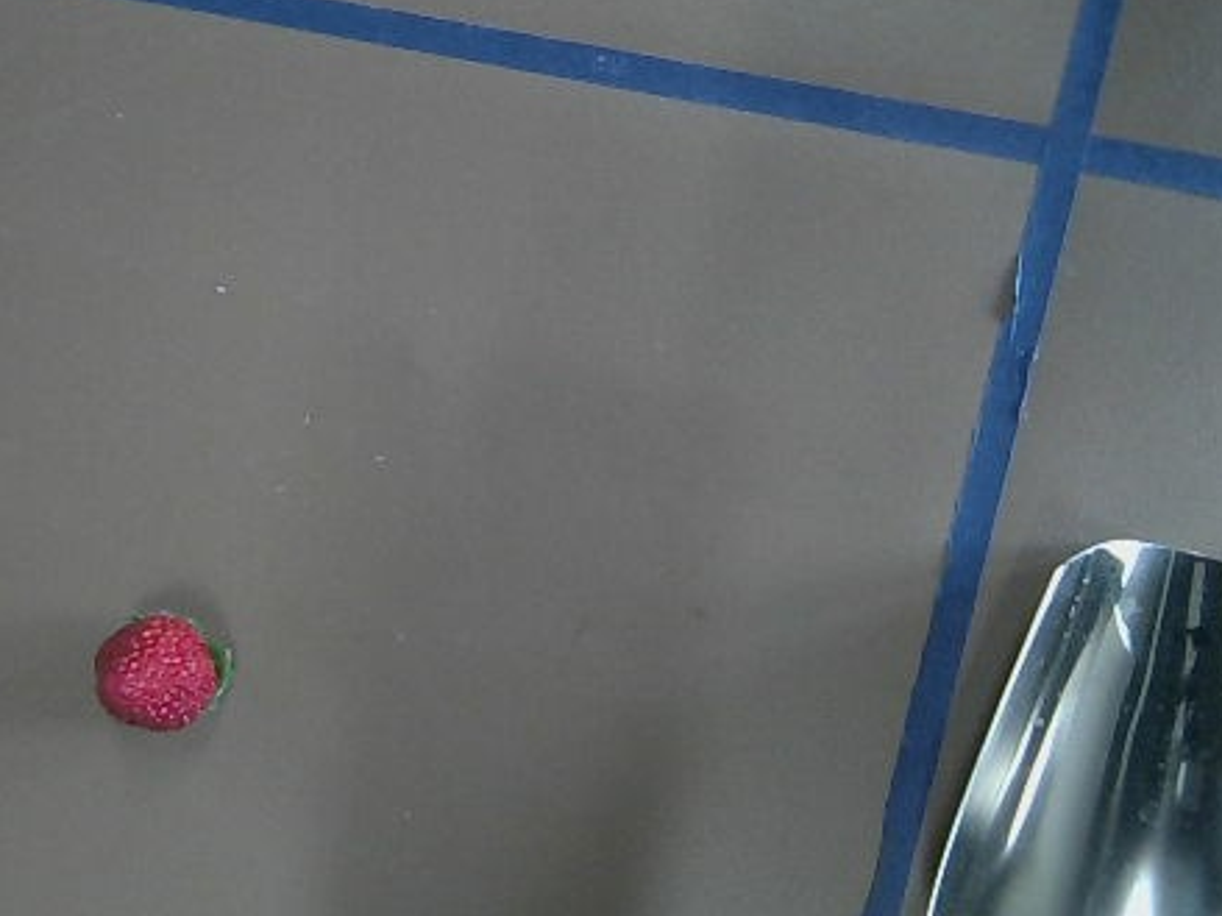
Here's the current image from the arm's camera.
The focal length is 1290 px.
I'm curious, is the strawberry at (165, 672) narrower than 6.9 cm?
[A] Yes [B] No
[A] Yes
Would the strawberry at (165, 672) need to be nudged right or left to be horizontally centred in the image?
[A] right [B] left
[A] right
